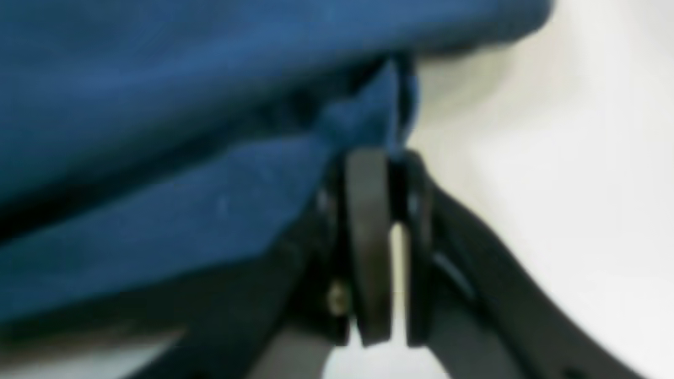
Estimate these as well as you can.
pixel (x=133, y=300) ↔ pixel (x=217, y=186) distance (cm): 4
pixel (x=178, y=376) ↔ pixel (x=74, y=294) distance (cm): 10
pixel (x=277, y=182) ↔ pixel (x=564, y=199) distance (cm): 9
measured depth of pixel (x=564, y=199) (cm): 15
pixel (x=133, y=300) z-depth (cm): 14
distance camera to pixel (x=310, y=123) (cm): 15
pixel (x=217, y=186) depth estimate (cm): 15
